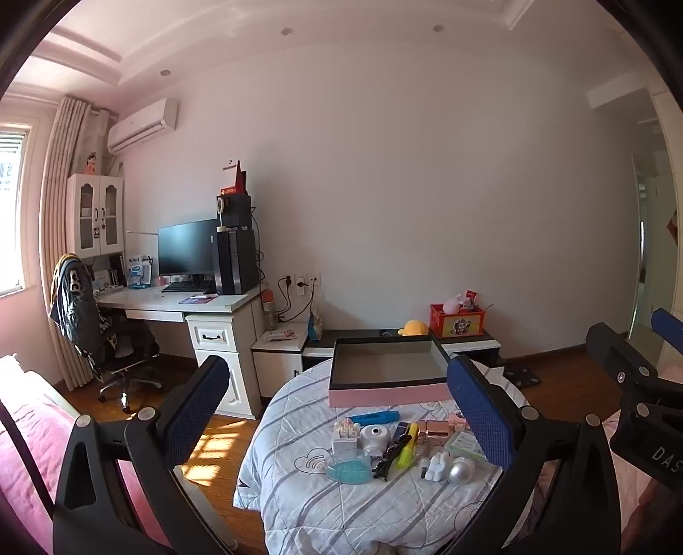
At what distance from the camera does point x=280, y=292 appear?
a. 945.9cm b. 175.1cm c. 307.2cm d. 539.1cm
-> b
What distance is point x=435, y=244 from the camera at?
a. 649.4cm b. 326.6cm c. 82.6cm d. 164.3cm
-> d
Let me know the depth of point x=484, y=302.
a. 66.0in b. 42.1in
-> a
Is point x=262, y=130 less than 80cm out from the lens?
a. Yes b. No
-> b
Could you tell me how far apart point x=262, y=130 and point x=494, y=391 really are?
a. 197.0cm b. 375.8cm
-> a
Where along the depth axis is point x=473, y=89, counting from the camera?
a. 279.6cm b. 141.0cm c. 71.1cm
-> b
